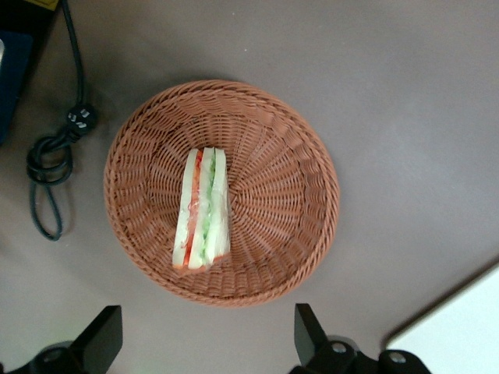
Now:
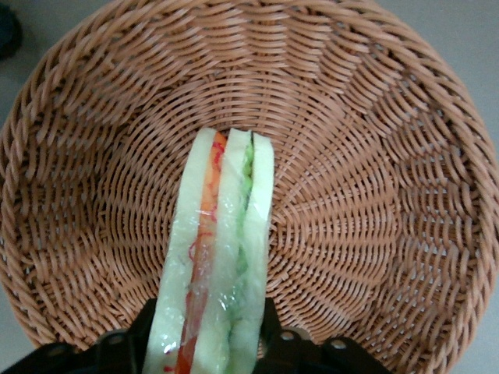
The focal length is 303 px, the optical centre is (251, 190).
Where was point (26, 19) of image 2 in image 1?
[100, 108]
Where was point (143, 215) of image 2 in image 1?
[172, 196]
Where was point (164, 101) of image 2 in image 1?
[171, 138]
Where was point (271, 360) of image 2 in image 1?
on the gripper
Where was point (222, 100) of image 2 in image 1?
[199, 132]
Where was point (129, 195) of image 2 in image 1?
[163, 187]
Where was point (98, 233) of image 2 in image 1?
[152, 208]
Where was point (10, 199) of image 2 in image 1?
[113, 197]
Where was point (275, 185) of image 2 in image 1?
[233, 171]
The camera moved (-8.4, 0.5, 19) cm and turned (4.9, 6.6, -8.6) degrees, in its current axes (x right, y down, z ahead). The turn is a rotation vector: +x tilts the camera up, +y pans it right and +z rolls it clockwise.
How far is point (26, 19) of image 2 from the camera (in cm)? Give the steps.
Match in image 1: (100, 108)
Lens distortion: small
With the camera's turn undone = (100, 108) rotated by (-4.9, -6.6, 8.6) degrees = (71, 106)
Parallax in y = 106 − 19 = 87 px
Pixels from centre = 106 − 190 = -84 px
Depth = (focal length × move down − pixels from centre × move ahead) ÷ parallax = (303 × 0.5 − (-84) × 19) ÷ 87 = (151.5 − (-1596)) ÷ 87 = 1747.5 ÷ 87 = 20.1 cm
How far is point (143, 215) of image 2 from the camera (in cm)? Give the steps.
Match in image 1: (172, 196)
Lens distortion: small
With the camera's turn undone = (172, 196) rotated by (-4.9, -6.6, 8.6) degrees = (131, 208)
Parallax in x = 131 − 143 = -12 px
Pixels from centre = 131 − 251 = -120 px
Depth = (focal length × move right − pixels from centre × move ahead) ÷ parallax = (303 × (-8.4) − (-120) × 19) ÷ (-12) = (-2545.2 − (-2280)) ÷ (-12) = -265.2 ÷ (-12) = 22.1 cm
